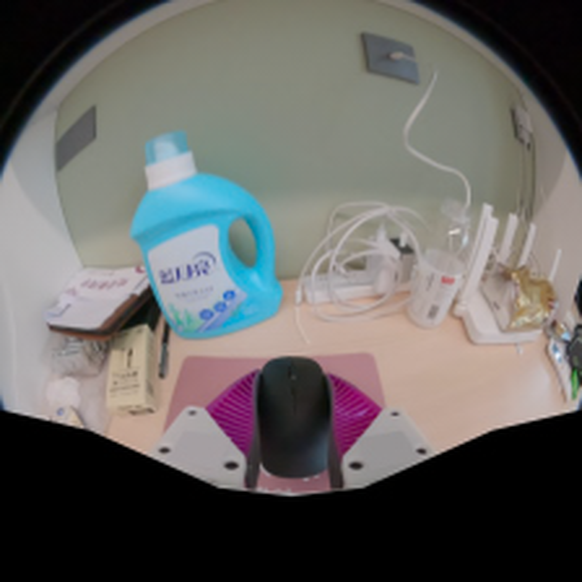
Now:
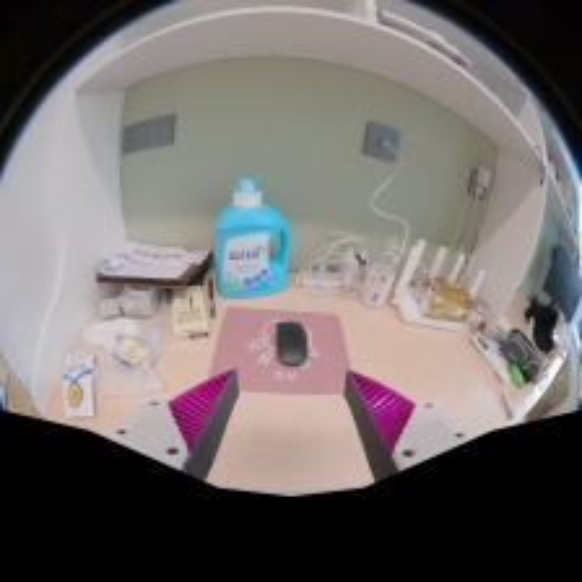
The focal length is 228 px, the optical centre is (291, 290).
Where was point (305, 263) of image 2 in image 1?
[306, 264]
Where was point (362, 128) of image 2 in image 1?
[356, 42]
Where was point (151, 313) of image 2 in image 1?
[95, 371]
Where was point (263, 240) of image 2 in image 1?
[210, 240]
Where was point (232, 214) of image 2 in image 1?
[146, 206]
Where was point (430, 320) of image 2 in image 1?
[509, 336]
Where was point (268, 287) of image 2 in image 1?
[246, 315]
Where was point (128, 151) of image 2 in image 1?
[62, 166]
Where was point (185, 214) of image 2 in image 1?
[125, 222]
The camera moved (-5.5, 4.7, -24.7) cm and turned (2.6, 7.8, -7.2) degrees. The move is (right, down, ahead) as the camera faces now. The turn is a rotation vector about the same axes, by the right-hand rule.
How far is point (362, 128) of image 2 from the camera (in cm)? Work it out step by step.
In image 1: (356, 42)
Lens distortion: too large to triangulate
Depth ≈ 42.2 cm
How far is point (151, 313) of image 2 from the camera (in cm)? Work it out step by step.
In image 1: (95, 371)
Lens distortion: too large to triangulate
Depth ≈ 43.3 cm
